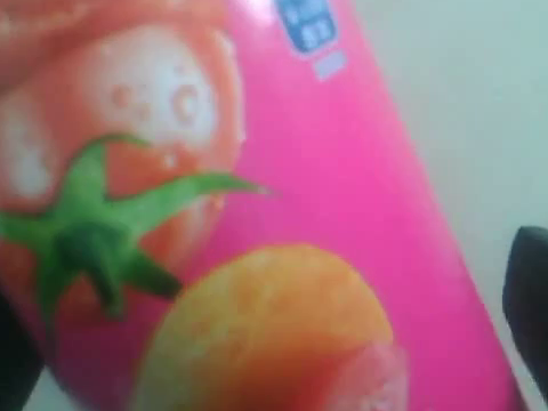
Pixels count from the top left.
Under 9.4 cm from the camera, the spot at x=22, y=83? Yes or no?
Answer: Yes.
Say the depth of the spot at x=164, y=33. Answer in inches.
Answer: 2.6
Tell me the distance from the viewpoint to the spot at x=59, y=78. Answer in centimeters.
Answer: 6.5
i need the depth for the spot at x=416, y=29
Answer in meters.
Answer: 0.125
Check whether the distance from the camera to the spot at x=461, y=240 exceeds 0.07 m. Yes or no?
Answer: Yes.
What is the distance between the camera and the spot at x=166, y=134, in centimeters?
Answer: 6.7
